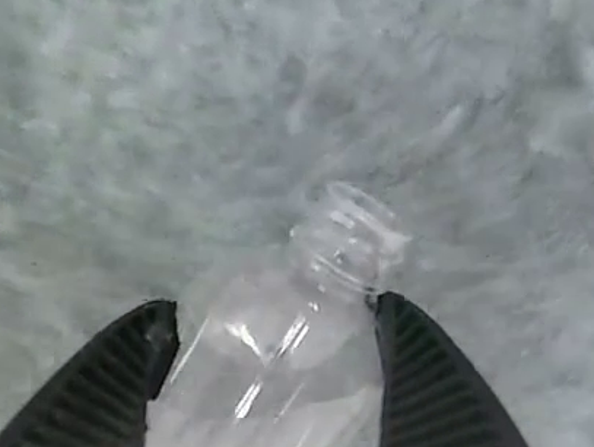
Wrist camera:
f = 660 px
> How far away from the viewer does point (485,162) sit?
13.4 centimeters
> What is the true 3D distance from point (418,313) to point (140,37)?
7.2 centimeters
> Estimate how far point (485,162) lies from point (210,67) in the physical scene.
5.8 centimeters
